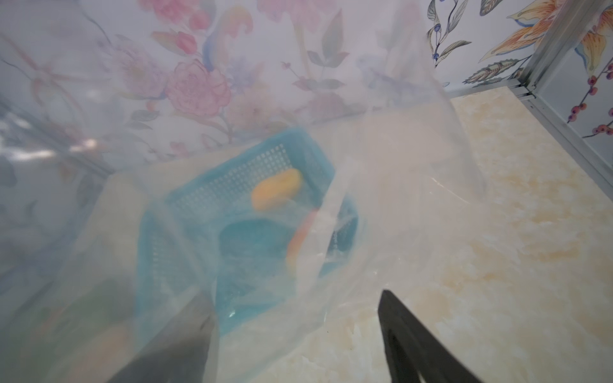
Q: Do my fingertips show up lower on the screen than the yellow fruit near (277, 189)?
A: yes
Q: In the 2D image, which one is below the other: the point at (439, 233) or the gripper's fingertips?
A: the gripper's fingertips
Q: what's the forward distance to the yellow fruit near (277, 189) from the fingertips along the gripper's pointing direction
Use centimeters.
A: 33.7 centimeters
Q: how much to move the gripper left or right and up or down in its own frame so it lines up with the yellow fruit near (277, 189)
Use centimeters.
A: 4.9 centimeters left, 12.4 centimeters down
